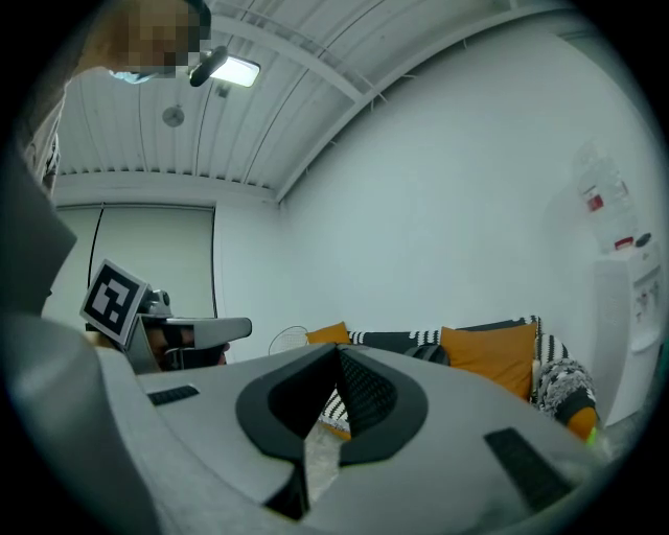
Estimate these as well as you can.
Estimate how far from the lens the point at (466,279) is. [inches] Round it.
Looks like 30 inches.
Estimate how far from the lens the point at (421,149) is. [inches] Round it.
Looks like 36 inches.
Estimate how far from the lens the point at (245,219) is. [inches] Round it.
Looks like 77 inches.
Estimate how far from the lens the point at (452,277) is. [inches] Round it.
Looks like 33 inches.
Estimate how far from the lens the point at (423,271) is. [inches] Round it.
Looks like 38 inches.
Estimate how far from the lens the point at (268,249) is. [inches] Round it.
Looks like 82 inches.
